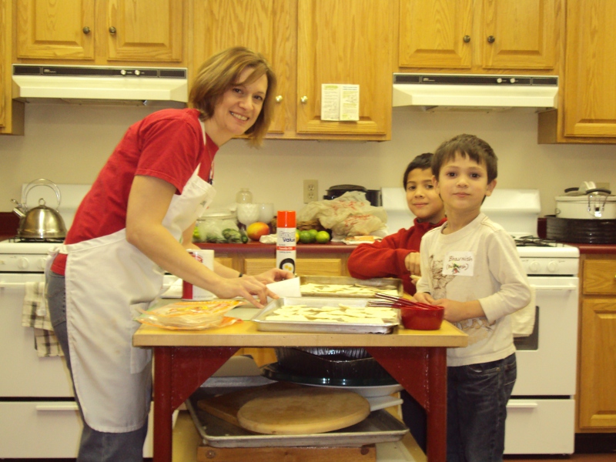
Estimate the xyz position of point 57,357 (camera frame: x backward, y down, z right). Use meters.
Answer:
(-2.54, 0.53, -1.05)

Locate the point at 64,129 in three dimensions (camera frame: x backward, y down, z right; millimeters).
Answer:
(-3256, -543, -1308)

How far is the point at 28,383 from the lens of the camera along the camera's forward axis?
100 inches

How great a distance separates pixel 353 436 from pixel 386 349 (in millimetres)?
188

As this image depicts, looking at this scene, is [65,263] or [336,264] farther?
[336,264]

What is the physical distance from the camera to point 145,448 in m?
2.60

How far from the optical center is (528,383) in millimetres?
2641

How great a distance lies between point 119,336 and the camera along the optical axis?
51.0 inches

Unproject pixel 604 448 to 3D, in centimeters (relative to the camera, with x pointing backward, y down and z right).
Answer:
(-280, 101, 137)

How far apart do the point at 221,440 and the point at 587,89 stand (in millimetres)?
2664

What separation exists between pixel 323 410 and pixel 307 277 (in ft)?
1.75

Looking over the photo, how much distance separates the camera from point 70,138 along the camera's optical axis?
10.7ft

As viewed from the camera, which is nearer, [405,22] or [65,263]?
[65,263]

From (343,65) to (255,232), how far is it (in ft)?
3.03

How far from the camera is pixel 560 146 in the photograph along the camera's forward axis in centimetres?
341

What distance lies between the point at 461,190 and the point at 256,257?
4.56ft

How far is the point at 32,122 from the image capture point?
324 cm

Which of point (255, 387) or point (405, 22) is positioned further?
point (405, 22)

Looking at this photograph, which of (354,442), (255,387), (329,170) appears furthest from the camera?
(329,170)

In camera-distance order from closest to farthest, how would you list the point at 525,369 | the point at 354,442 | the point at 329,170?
1. the point at 354,442
2. the point at 525,369
3. the point at 329,170

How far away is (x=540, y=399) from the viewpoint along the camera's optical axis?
2.68 m

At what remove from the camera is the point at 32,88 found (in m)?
2.83

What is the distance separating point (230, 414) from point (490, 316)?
61cm
